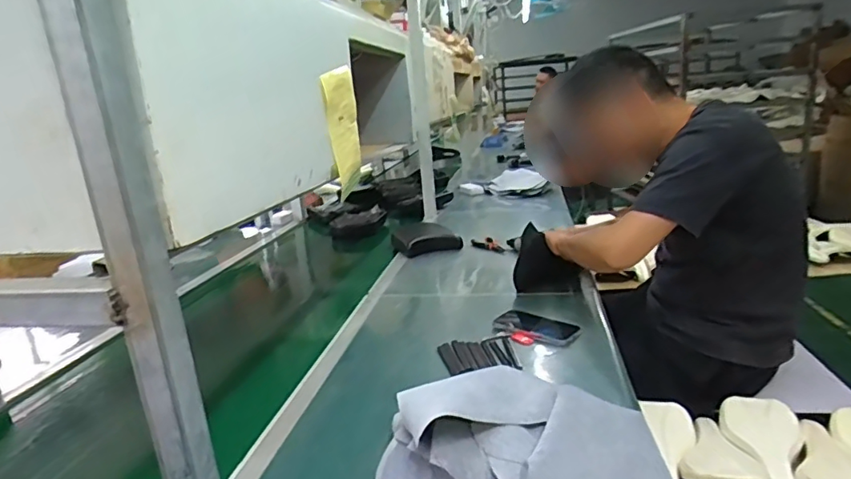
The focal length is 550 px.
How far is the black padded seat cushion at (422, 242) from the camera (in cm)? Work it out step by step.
Edge pixels: (393, 248), (460, 237)
Actual span: about 21.6 cm
Span in pixels = sqrt((460 - 393)^2 + (248 - 237)^2) = 68 px
Distance = focal length * actual span / span in pixels = 550 * 21.6 / 68 = 174.7 cm
